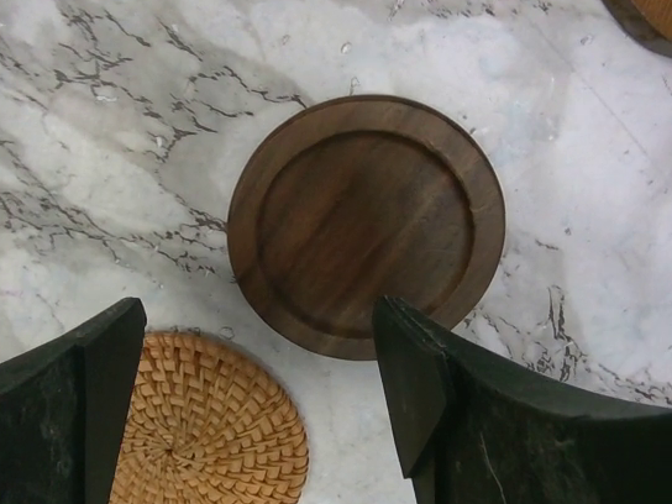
Q: quick check: the woven coaster near (213, 466) left or right of the tool tip
A: Left
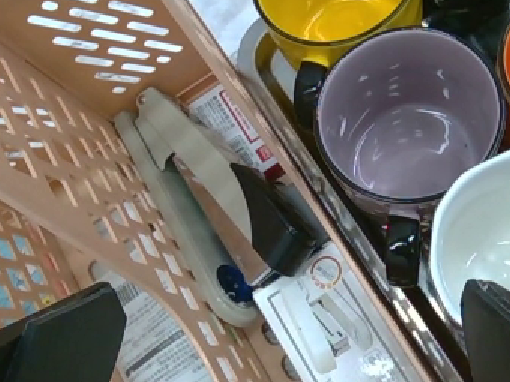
Q: quick check: the purple cup near (411, 113) left or right of the tool tip
A: Right
